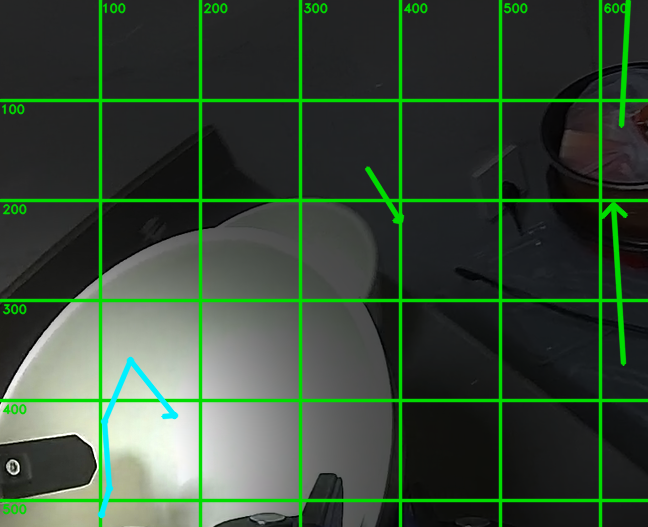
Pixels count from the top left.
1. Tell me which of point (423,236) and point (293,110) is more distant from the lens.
point (423,236)
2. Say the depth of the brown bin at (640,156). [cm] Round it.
roughly 57 cm
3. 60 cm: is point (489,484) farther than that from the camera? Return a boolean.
false
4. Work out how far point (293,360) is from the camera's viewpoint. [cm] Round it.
roughly 19 cm
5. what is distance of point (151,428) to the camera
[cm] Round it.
roughly 20 cm
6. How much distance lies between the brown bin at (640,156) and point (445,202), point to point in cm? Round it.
roughly 28 cm
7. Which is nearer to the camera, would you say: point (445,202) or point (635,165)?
point (635,165)
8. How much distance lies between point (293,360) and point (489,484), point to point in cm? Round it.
roughly 16 cm
